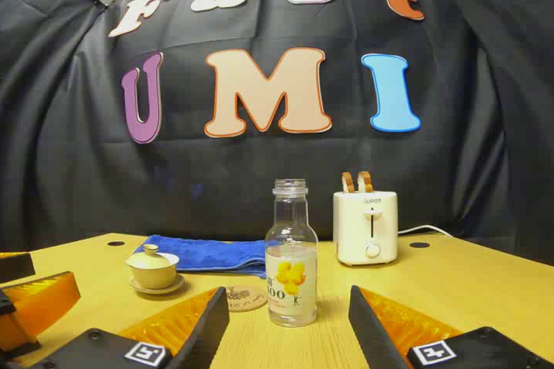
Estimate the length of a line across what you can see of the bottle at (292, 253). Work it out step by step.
True span ~ 5.6 cm
Edges: (265, 253), (316, 253)
Apparent span = 316 - 265 = 51 px
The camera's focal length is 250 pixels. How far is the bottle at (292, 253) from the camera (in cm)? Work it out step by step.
Depth = focal length * true span / apparent span = 250 * 5.6 / 51 = 27.5 cm
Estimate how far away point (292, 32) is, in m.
0.678
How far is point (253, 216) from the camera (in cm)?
71.2
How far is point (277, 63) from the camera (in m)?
0.675
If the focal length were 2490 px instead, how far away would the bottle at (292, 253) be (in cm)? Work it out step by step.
Depth = focal length * true span / apparent span = 2490 * 5.6 / 51 = 273.4 cm
